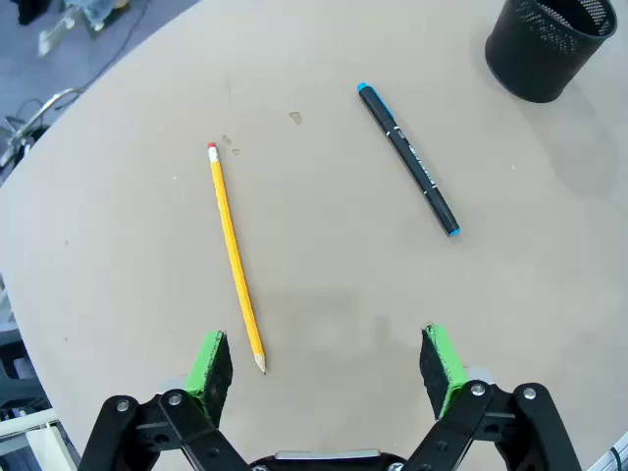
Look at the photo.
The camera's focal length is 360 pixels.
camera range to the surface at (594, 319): 214 mm
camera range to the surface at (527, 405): 79 mm
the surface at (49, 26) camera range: 1376 mm
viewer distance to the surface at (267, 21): 281 mm
